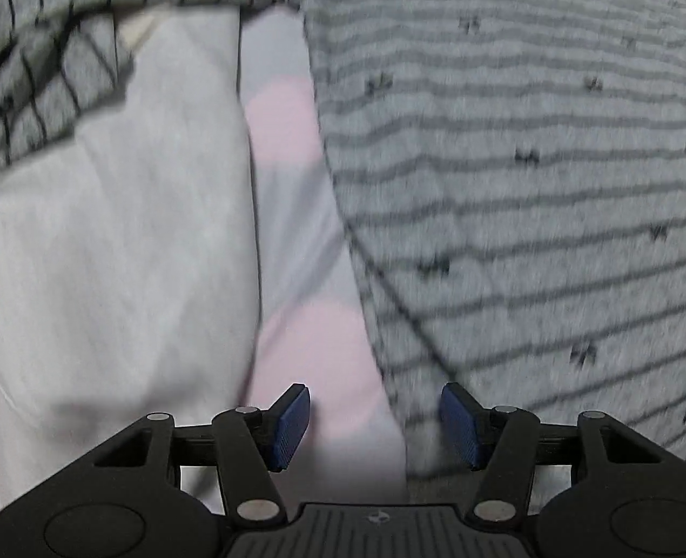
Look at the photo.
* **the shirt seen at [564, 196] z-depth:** 18.8 centimeters
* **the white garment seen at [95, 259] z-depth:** 15.5 centimeters
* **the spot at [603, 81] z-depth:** 21.2 centimeters
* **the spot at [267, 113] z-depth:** 21.5 centimeters
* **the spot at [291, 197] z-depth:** 19.7 centimeters
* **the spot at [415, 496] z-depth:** 15.9 centimeters
